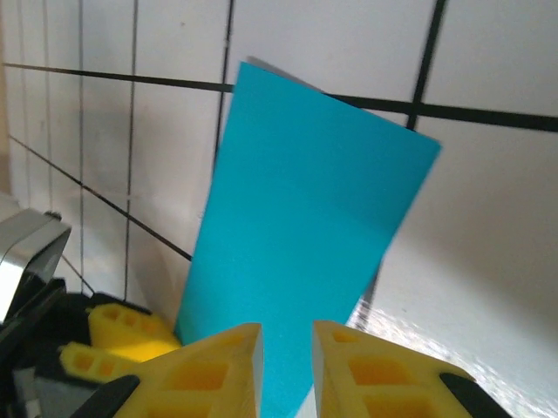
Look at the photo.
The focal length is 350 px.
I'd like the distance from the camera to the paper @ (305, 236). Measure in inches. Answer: 5.8 in.
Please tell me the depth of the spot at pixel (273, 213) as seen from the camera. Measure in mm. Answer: 159 mm.
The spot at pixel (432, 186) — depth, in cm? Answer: 11.0 cm.
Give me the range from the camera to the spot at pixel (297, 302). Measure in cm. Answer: 15.4 cm.
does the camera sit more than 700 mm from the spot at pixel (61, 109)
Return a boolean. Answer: False
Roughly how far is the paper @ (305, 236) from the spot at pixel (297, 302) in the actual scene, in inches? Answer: 1.2 in.
